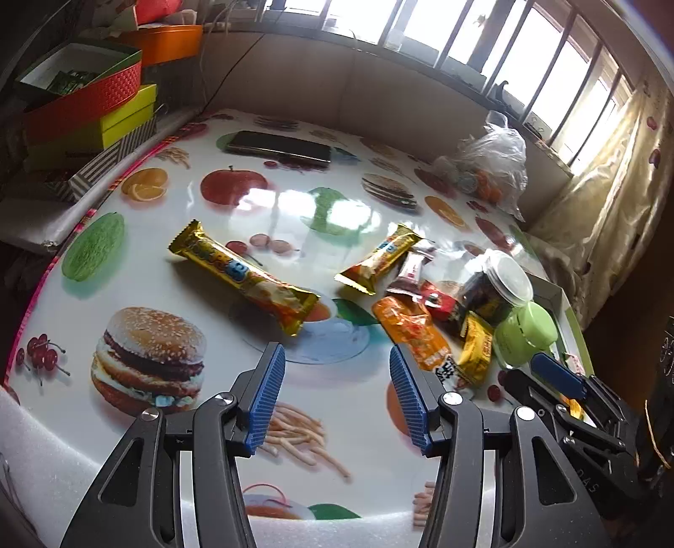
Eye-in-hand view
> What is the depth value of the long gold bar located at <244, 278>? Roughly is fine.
7 in
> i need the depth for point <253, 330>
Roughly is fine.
7 in
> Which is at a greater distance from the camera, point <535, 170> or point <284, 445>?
Point <535, 170>
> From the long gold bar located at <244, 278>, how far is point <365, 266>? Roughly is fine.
4 in
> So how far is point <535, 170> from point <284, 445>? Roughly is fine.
34 in
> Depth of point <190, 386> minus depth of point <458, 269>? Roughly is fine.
-6 in
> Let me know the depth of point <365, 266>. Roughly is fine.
9 in
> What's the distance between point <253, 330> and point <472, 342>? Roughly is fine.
8 in
